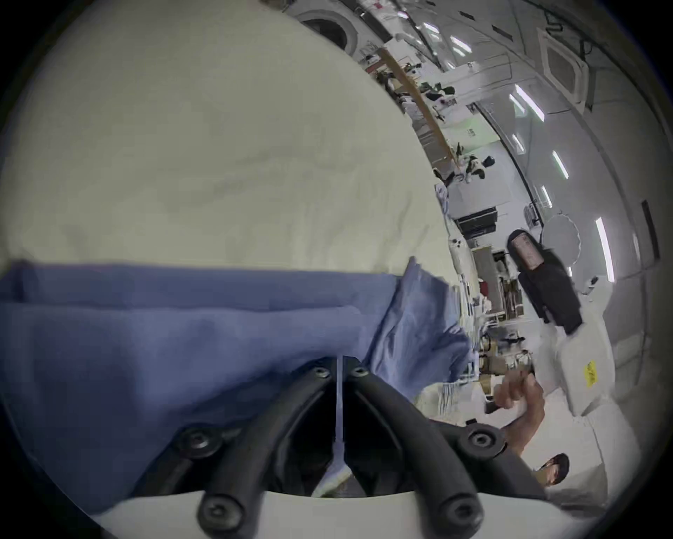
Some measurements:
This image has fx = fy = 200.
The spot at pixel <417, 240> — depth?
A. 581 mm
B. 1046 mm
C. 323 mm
C
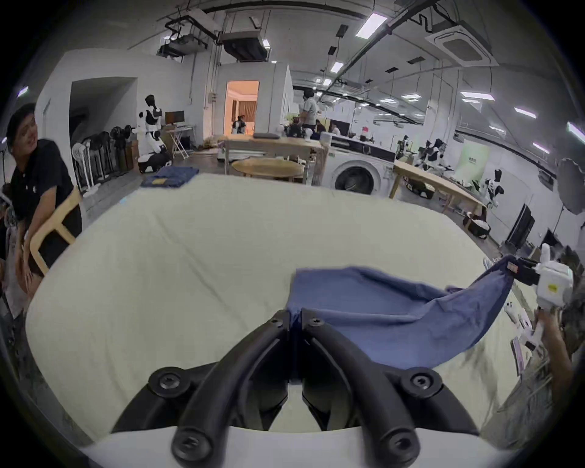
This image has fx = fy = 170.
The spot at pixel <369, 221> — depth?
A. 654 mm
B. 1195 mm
A
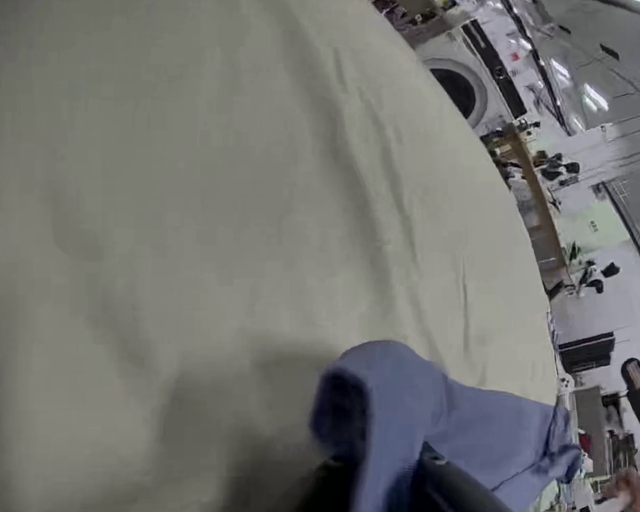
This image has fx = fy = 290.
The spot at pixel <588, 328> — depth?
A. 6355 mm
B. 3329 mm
B
